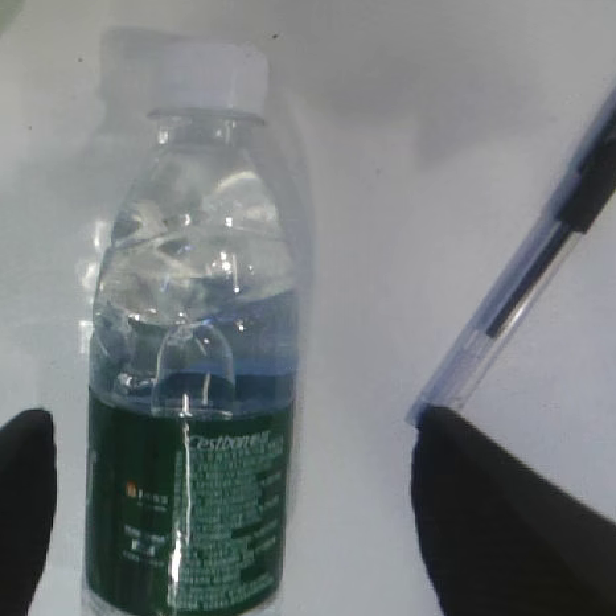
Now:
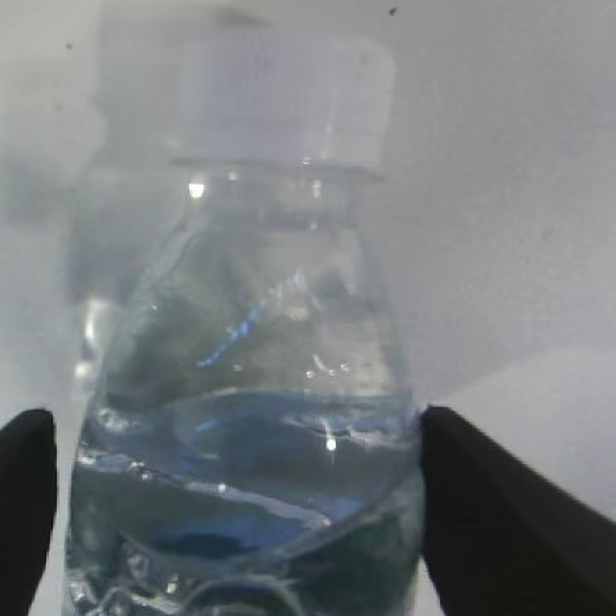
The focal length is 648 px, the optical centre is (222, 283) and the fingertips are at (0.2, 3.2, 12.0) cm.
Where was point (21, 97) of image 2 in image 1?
[50, 92]
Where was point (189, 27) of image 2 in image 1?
[151, 45]
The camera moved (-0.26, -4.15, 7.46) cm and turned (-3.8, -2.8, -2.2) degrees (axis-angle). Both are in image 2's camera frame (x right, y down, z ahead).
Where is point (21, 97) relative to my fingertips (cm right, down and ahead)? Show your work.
Same point in image 1: (50, 92)
Lens distortion: small
With the camera's turn undone = (50, 92) rotated by (3.8, 2.8, 2.2) degrees = (88, 41)
Shift in x = 88 - 21 = 67 px
Pixels from centre = 88 - 222 = -134 px
Depth = (focal length * move right - pixels from centre * move ahead) / shift = (648 * (-0.26) - (-134) * 7.46) / 67 = (-168.48 - (-999.64)) / 67 = 831.16 / 67 = 12.4 cm
Right of the camera = (x - centre x) * depth / focal length = (21 - 222) * 12.4 / 648 = -3.8 cm
Down from the camera = (y - centre y) * depth / focal length = (97 - 283) * 12.4 / 648 = -3.6 cm
Offset = (right, down, depth) - fingertips = (-3.8, -3.6, 12.4) - (0.2, 3.2, 12.0) = (-4.0, -6.8, 0.4) cm
Is that point where the fingertips would close? no
